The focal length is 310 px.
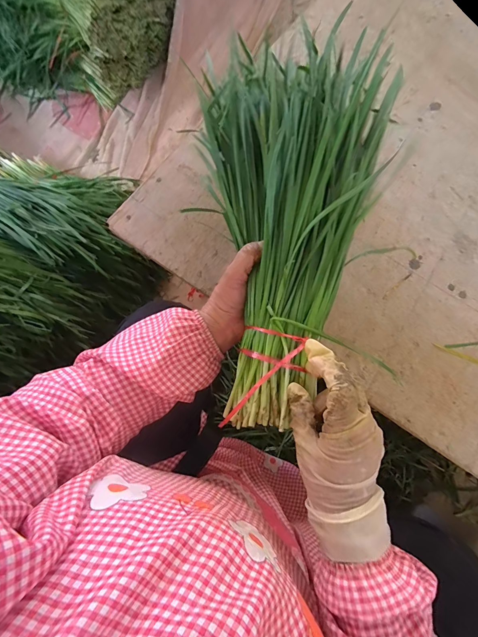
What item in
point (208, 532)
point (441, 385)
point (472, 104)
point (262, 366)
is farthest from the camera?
point (472, 104)

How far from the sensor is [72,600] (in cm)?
15.4

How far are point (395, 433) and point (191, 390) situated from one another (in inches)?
22.59

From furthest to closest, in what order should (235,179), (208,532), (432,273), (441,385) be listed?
(432,273) → (441,385) → (235,179) → (208,532)

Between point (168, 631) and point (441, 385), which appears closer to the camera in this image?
point (168, 631)

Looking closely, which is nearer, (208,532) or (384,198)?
(208,532)

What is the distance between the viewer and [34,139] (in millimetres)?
969

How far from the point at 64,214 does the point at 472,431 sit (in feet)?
2.71

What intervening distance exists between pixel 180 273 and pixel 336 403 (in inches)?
11.96

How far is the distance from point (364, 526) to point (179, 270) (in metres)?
0.37

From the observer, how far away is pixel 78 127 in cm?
99.1

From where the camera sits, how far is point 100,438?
0.953 ft

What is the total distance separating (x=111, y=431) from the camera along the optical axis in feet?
0.97

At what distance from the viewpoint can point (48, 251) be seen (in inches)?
24.59

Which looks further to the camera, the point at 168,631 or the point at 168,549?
the point at 168,549

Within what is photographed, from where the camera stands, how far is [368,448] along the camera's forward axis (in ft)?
0.76

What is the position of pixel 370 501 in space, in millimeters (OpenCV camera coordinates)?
(105, 145, 238)

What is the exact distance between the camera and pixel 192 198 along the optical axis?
1.582ft

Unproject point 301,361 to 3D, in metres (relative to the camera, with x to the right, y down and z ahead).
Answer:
(0.059, 0.041, 0.286)

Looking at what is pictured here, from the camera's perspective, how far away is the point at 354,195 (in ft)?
0.91

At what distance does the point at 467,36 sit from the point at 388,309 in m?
0.60

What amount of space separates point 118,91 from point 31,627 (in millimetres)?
1230

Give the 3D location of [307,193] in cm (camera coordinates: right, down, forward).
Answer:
(6.1, -11.1, 27.3)
